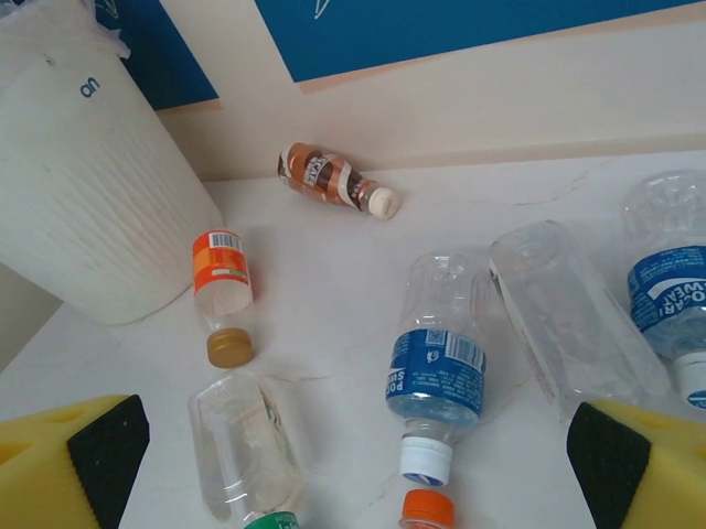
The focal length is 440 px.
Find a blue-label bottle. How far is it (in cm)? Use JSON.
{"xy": [436, 369], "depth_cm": 27.0}
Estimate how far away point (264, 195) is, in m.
0.61
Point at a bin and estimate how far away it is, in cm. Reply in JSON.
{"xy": [88, 209], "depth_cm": 41.7}
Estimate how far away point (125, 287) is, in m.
0.48
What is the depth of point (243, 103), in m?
0.56
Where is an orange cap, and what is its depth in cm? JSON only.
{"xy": [426, 508], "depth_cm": 24.8}
